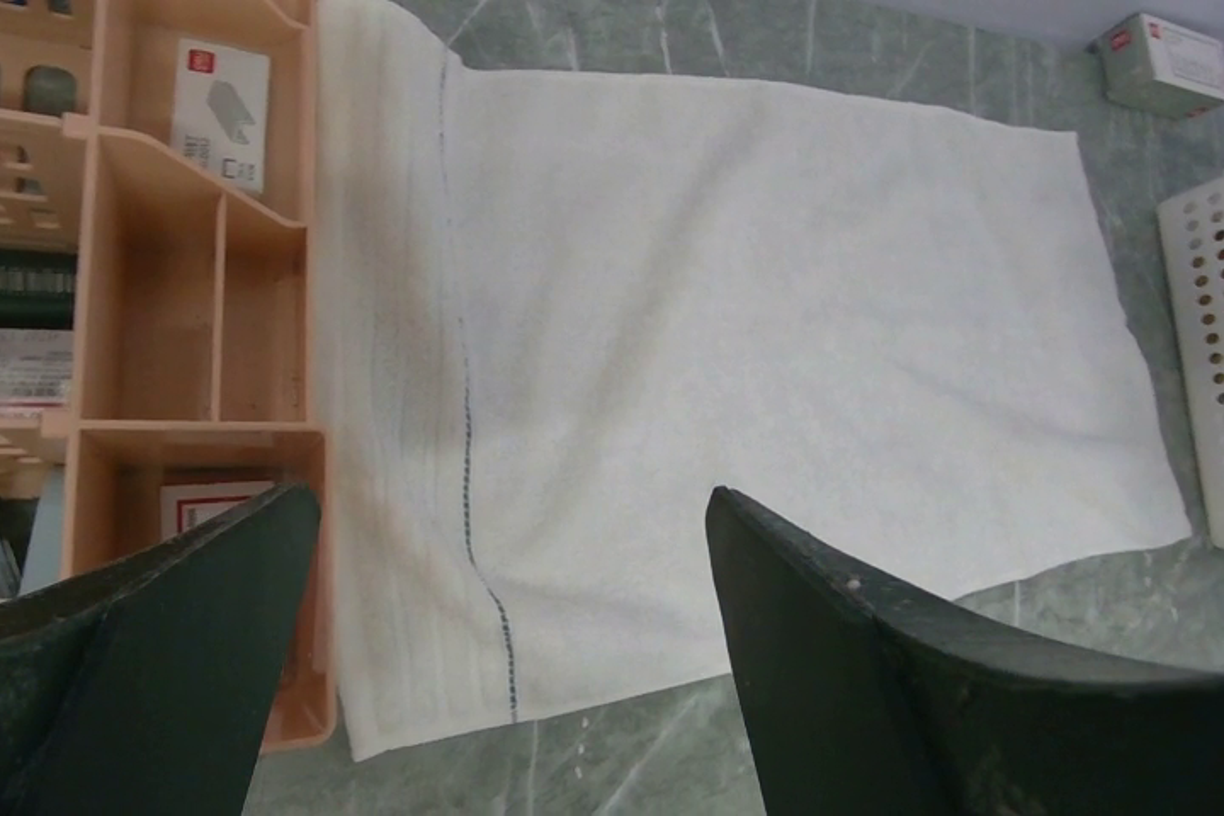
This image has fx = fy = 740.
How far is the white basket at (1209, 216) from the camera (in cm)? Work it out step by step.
Physical span ≈ 25.3 cm
Edge pixels: (1209, 184), (1209, 526)
Span in pixels = 526 - 184 = 342 px
Distance from the camera = focal length × physical span / span in pixels = 740 × 25.3 / 342 = 54.7 cm
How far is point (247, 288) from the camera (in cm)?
27.6
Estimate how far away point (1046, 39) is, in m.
0.554
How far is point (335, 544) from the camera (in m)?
0.284
